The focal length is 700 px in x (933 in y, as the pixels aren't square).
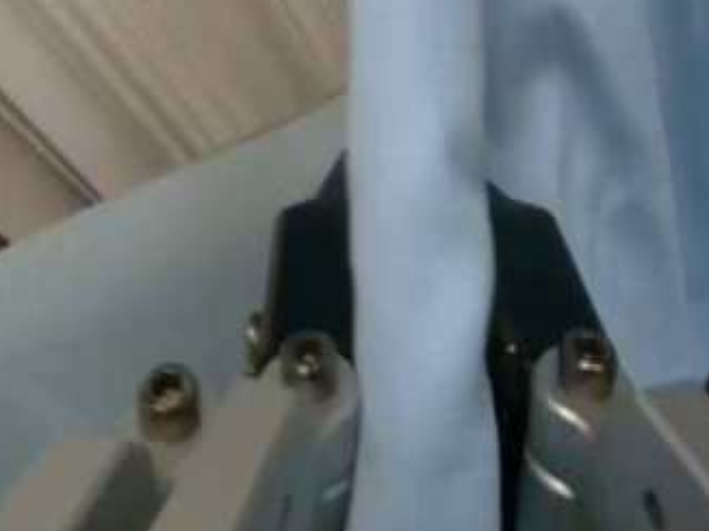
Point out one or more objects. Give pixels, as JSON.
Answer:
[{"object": "shirt", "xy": [688, 5]}]

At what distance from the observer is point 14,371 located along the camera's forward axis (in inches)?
23.23

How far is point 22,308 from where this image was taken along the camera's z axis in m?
0.601

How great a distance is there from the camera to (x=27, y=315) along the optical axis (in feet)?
1.969

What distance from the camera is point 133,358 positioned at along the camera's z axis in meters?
0.614

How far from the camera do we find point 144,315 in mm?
608
